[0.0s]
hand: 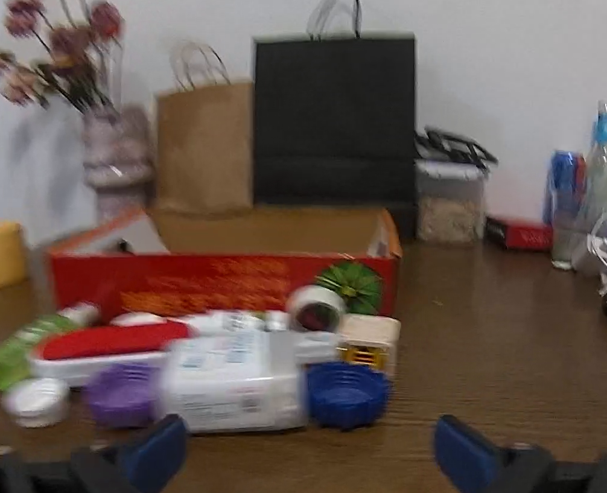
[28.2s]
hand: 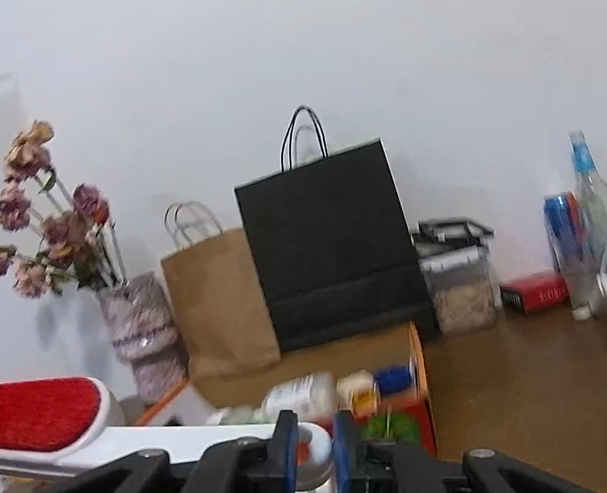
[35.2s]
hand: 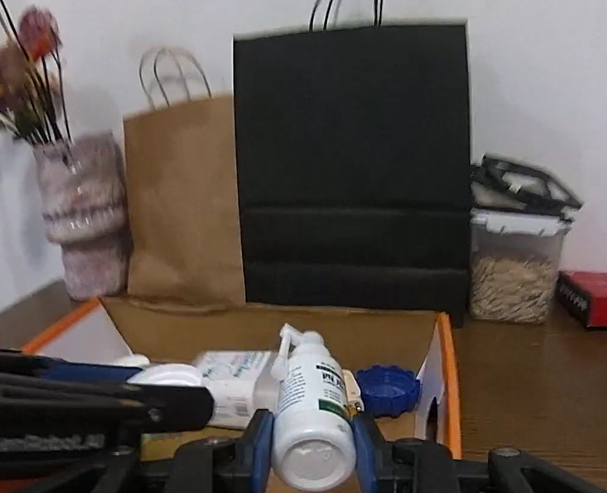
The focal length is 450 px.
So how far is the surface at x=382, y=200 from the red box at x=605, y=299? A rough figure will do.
11 inches
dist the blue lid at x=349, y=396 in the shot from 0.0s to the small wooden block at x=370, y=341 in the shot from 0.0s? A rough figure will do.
2 inches
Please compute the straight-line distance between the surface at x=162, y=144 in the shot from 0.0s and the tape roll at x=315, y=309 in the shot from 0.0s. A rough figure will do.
23 inches
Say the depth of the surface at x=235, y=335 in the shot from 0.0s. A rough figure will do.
11 inches
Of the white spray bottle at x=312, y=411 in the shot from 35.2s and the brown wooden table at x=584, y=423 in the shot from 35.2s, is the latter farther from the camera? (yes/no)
yes
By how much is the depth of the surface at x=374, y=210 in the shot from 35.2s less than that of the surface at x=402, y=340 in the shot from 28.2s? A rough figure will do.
4 inches
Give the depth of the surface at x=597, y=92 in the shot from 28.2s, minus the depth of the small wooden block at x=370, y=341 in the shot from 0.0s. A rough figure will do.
15 inches
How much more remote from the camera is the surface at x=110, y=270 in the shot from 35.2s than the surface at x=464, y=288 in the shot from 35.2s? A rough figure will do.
7 inches
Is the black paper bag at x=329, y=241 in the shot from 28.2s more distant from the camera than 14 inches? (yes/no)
yes
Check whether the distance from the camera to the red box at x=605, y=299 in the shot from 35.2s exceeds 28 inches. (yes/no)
no
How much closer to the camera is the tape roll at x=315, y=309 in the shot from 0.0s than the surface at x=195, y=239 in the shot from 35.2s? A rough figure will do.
9 inches
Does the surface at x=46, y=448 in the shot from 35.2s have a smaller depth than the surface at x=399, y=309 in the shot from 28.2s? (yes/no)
yes
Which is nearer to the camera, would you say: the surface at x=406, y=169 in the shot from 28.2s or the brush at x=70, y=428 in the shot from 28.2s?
the brush at x=70, y=428 in the shot from 28.2s
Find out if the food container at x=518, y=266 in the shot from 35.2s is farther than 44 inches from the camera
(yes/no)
no
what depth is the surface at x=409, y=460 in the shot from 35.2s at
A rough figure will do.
4 inches
